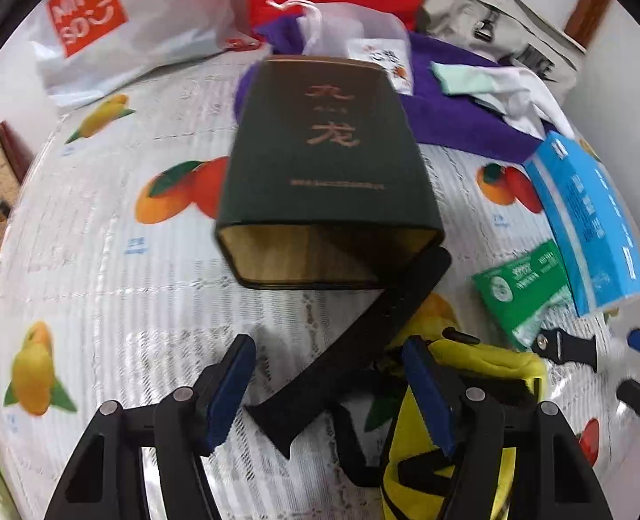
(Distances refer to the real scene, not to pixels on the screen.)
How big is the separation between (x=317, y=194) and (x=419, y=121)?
5.58 inches

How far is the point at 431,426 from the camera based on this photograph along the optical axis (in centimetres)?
7.1

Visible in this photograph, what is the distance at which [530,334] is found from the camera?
124 mm

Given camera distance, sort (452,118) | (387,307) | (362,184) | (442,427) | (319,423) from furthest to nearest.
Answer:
(452,118), (387,307), (319,423), (362,184), (442,427)

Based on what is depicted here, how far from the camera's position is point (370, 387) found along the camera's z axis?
0.381ft

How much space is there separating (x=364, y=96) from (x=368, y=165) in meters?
0.047

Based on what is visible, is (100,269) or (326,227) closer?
(326,227)

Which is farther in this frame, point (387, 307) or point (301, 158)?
point (387, 307)

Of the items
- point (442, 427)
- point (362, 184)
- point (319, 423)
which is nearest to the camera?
point (442, 427)

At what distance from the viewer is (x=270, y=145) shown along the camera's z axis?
0.091 metres

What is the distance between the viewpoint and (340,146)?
0.305ft

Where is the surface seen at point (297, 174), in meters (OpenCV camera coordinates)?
(-0.007, -0.028, 0.086)

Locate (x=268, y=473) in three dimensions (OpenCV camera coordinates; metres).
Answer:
(-0.024, 0.096, 0.095)

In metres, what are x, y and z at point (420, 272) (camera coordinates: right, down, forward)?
(0.054, 0.007, 0.142)

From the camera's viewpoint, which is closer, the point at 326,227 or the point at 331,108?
the point at 326,227

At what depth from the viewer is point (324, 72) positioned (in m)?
0.117

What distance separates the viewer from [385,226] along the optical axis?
0.273 feet

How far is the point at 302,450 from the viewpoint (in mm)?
101

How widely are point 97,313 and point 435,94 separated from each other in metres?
0.333

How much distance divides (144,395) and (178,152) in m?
0.158

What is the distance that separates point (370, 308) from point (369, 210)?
0.212ft

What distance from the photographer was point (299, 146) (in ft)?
0.299

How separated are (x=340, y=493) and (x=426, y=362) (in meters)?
0.076
